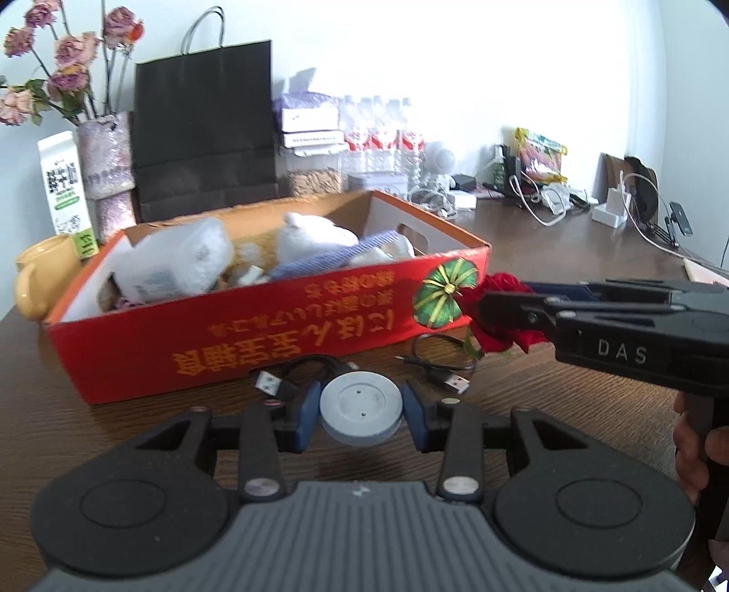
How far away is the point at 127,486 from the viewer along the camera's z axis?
0.163ft

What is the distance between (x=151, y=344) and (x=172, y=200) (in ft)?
1.433

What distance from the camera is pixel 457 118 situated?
70.2 centimetres

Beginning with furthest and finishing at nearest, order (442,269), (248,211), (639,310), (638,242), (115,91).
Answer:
1. (638,242)
2. (115,91)
3. (248,211)
4. (442,269)
5. (639,310)

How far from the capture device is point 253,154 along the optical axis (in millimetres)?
517

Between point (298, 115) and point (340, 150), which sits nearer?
point (298, 115)

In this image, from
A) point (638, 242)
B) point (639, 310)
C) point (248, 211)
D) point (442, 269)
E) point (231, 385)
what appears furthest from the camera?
point (638, 242)

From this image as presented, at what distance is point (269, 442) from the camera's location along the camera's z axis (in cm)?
7.7

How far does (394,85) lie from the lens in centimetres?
62.3

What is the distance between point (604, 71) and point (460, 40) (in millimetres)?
646

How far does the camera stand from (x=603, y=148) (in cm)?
87.8

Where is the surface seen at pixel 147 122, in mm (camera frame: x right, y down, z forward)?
(-365, -310, 432)

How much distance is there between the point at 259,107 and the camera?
18.86 inches

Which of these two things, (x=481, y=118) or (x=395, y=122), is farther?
(x=481, y=118)

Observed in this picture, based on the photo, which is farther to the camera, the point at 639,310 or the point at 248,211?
the point at 248,211

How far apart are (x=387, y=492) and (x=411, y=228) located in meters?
0.320

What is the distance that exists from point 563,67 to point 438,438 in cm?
112.0

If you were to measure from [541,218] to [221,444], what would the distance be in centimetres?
71.4

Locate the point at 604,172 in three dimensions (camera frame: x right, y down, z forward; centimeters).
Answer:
(86.8, -47.4, 92.5)

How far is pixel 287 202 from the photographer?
15.45 inches

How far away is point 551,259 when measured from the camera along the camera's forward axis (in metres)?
0.424

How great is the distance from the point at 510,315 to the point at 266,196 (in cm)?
50.1

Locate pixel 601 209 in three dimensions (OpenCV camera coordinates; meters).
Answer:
(0.575, -0.228, 0.649)
